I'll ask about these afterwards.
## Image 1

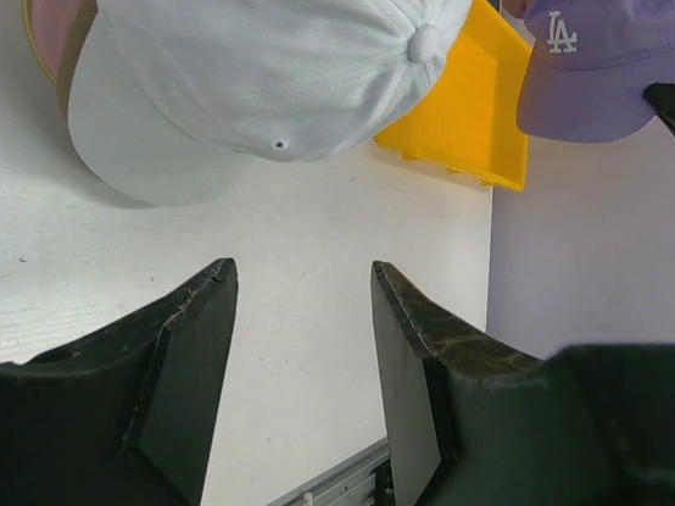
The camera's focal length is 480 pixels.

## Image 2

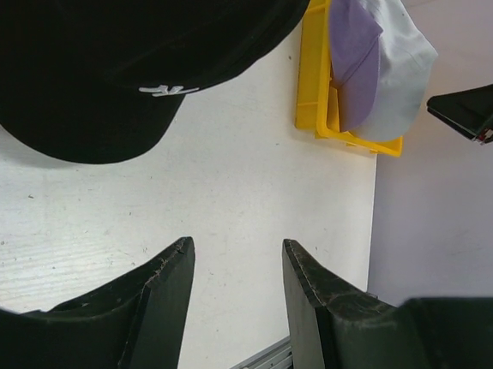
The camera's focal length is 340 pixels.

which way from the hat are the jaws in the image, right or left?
Left

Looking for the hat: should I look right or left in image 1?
Left

